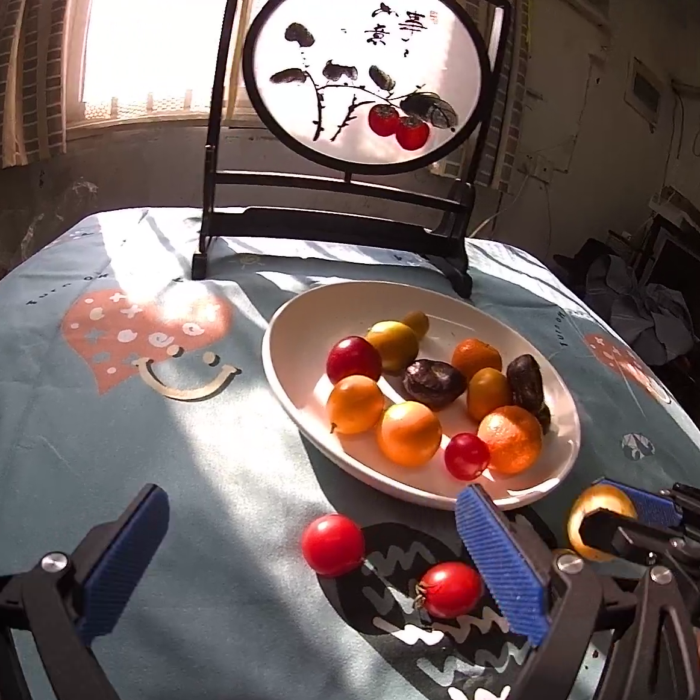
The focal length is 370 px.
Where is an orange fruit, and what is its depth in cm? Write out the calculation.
Pixel: (409, 431)
Opposite edges: (399, 464), (420, 403)
Span in pixels = √((420 - 399)² + (464 - 403)²) = 65 px
Real span ≈ 3.8 cm
Distance from the camera = focal length · real span / span in pixels = 370 · 3.8 / 65 = 21.6 cm
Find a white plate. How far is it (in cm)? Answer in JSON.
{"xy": [316, 319], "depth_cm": 31.5}
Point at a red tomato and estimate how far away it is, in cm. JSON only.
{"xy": [333, 542], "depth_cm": 16.1}
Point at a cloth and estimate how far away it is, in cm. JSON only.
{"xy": [256, 670], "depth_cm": 12.6}
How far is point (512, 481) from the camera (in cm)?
21.5
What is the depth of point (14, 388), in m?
0.21
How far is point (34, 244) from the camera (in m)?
0.72
